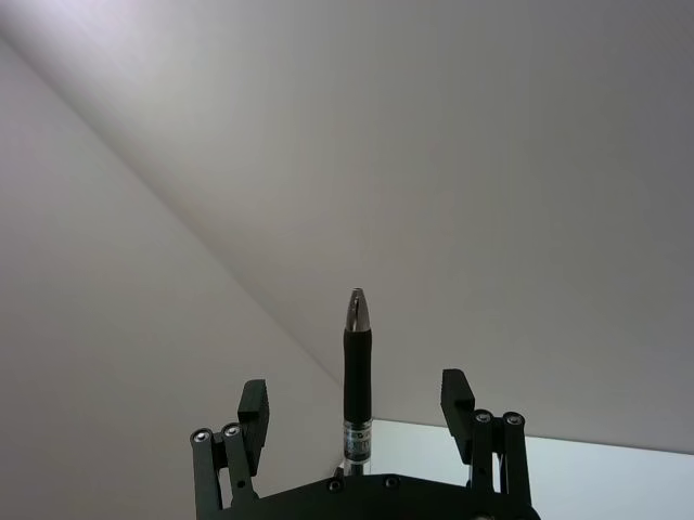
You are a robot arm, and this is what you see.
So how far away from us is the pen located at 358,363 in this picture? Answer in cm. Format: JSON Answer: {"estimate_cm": 14.9}
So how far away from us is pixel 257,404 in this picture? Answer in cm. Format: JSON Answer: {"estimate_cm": 15.7}
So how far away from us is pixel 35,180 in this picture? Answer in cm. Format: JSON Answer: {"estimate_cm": 80.4}
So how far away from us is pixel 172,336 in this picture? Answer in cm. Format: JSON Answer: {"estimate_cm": 83.9}
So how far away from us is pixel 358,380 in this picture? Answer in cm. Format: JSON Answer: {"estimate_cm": 14.9}
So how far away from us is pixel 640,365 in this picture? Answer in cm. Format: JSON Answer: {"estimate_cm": 37.1}
